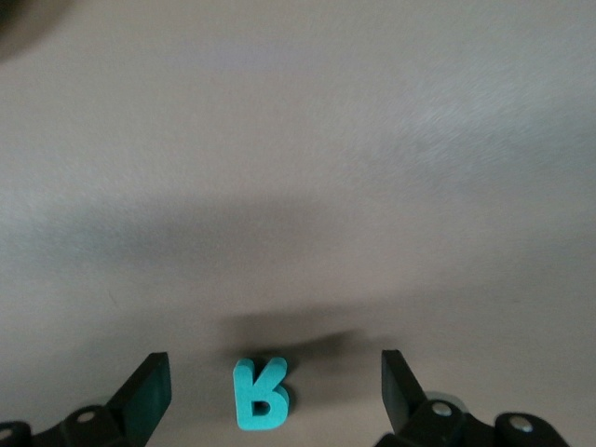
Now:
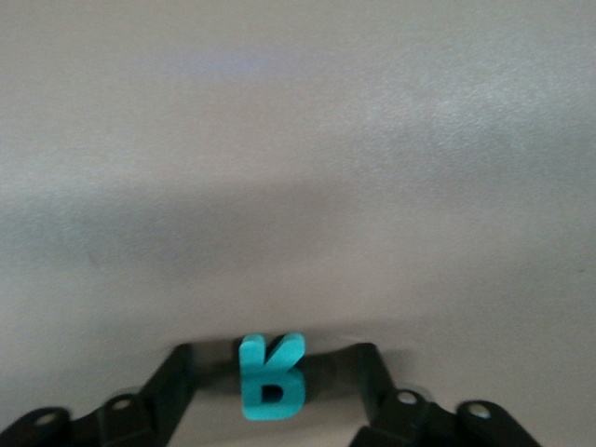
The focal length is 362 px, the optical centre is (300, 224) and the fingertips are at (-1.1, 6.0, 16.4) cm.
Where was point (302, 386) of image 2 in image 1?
[285, 400]
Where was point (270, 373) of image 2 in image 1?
[259, 391]
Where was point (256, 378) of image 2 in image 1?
[247, 395]
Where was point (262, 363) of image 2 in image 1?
[252, 383]
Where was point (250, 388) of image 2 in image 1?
[243, 404]
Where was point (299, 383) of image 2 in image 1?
[283, 398]
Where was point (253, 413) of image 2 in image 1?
[246, 423]
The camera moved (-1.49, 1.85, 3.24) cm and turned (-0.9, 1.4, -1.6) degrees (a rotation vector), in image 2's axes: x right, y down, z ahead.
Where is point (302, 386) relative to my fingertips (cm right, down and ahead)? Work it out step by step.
Same point in image 1: (285, 400)
Lens distortion: small
Corrected for the turn = (285, 400) rotated by (0.9, -1.4, 1.6) degrees = (271, 393)
Shift in x = 271 - 302 = -31 px
Pixels from centre = 271 - 300 = -29 px
Depth = (focal length * move right - pixels from centre * move ahead) / shift = (362 * (-1.49) - (-29) * 3.24) / (-31) = (-539.38 - (-93.96)) / (-31) = -445.42 / (-31) = 14.4 cm
Right of the camera = (x - centre x) * depth / focal length = (302 - 300) * 14.4 / 362 = 0.1 cm
Down from the camera = (y - centre y) * depth / focal length = (386 - 224) * 14.4 / 362 = 6.4 cm
Offset = (right, down, depth) - fingertips = (0.1, 6.4, 14.4) - (-1.1, 6.0, 16.4) = (1.2, 0.4, -2.0) cm
If I closed now, would that point be between the fingertips? yes
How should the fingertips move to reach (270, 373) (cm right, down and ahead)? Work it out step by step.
Same point in image 1: (259, 391)
Lens distortion: small
Corrected for the turn = (259, 391) rotated by (0.9, -1.4, 1.6) degrees = (246, 383)
Shift in x = 246 - 270 = -24 px
Pixels from centre = 246 - 300 = -54 px
Depth = (focal length * move right - pixels from centre * move ahead) / shift = (362 * (-1.49) - (-54) * 3.24) / (-24) = (-539.38 - (-174.96)) / (-24) = -364.42 / (-24) = 15.2 cm
Right of the camera = (x - centre x) * depth / focal length = (270 - 300) * 15.2 / 362 = -1.3 cm
Down from the camera = (y - centre y) * depth / focal length = (373 - 224) * 15.2 / 362 = 6.3 cm
Offset = (right, down, depth) - fingertips = (-1.3, 6.3, 15.2) - (-1.1, 6.0, 16.4) = (-0.2, 0.3, -1.2) cm
If I closed now, would that point be between the fingertips? yes
